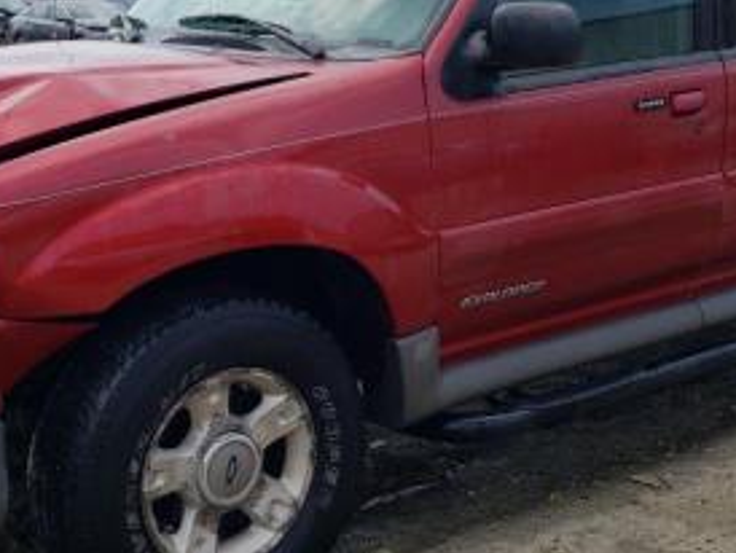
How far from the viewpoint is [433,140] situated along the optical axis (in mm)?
3614

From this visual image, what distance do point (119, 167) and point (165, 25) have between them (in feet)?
4.46

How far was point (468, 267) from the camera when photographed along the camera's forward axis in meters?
3.74

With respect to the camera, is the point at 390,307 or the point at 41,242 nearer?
the point at 41,242

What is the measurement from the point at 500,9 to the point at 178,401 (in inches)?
52.0

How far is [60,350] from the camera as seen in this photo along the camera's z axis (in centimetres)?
310

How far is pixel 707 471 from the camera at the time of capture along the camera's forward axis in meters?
4.48

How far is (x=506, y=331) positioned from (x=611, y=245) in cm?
42

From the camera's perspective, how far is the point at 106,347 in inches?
124

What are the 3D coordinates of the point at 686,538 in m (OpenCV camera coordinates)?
(0.91, 0.75, 3.98)

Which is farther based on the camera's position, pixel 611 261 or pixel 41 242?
pixel 611 261

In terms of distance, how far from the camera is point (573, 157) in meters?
3.91

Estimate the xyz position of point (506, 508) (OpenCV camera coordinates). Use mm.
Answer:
(420, 706, 4218)

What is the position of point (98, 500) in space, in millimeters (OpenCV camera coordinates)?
(-600, 498, 3078)

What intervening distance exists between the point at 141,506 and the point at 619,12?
2.05 meters

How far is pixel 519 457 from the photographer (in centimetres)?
466

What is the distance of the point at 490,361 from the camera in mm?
3903

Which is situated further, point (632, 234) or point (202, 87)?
point (632, 234)

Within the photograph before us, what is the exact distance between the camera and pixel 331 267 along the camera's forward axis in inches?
140

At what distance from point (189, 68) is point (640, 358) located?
239cm

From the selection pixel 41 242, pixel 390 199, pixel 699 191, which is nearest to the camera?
pixel 41 242

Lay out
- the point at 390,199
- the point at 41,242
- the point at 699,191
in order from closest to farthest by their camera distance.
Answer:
the point at 41,242 < the point at 390,199 < the point at 699,191

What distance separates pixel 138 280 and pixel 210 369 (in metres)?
0.29
